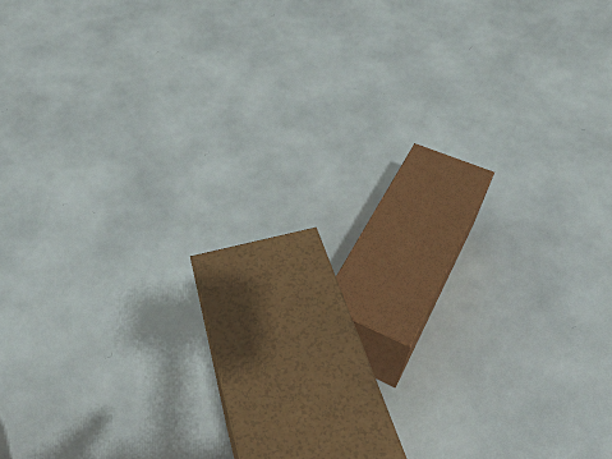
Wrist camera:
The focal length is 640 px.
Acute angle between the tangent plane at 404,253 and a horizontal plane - 0°
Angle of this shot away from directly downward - 37°
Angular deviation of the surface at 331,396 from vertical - 90°
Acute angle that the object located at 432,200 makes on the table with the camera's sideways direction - 63°
